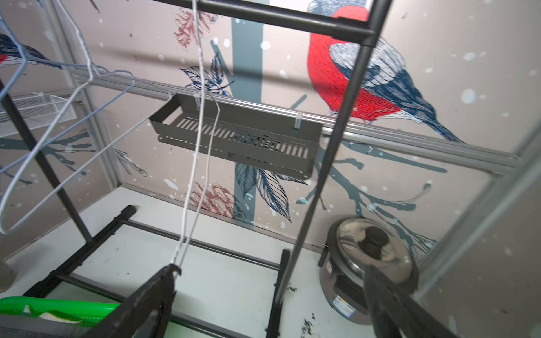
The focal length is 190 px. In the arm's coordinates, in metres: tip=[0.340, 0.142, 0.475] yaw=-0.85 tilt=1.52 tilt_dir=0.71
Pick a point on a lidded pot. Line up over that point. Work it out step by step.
Lidded pot: at (371, 255)
Going straight down, the gripper lands: below the picture
Error right in the picture ≈ 0.262 m
Error up in the picture ≈ 0.229 m
Picture right, in the arm's axes = (cos(yaw), sin(yaw)) = (cos(-0.85), sin(-0.85)) = (0.660, -0.751)
Picture up, in the arm's axes = (-sin(yaw), cos(yaw)) = (0.751, 0.660)
Move = error right × picture right + error up × picture up = 0.262 × (0.660, -0.751) + 0.229 × (0.751, 0.660) = (0.345, -0.046) m
New position = tip + move = (0.340, 0.142) + (0.345, -0.046) = (0.685, 0.096) m
Distance to move = √(0.345² + (-0.046)²) = 0.348 m
Lined up already (within 0.02 m)? 0.348 ≥ 0.02, so no
